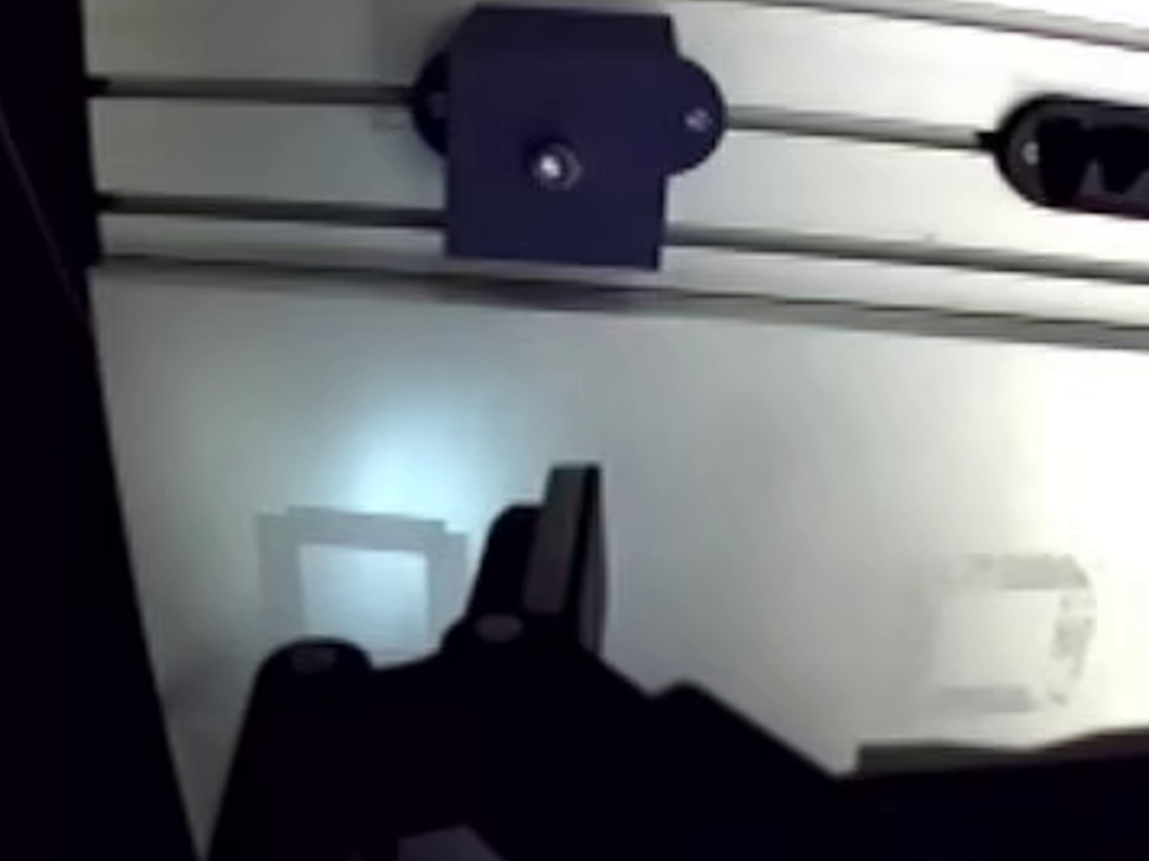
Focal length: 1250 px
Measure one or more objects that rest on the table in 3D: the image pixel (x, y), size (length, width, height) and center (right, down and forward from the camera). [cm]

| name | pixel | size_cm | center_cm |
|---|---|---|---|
| dark blue square block | [561, 134] | [11.2, 8.0, 7.1] | [-0.4, -10.7, 42.8] |

